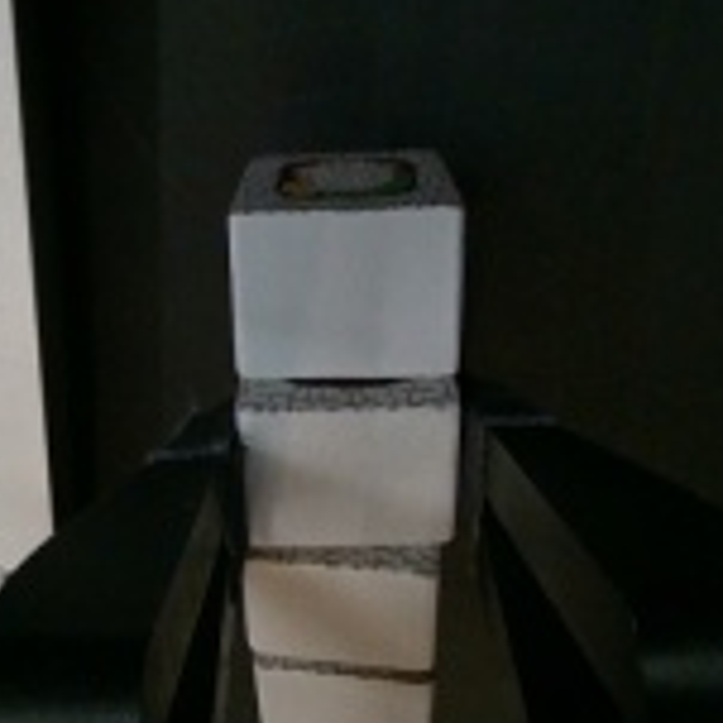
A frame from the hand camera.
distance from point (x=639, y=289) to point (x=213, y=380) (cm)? about 9.2 cm
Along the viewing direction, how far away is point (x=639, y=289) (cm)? about 14.6 cm
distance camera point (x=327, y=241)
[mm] about 115 mm
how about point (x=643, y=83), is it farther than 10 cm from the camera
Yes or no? yes
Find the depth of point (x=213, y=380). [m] about 0.173 m
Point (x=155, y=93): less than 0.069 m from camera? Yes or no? no
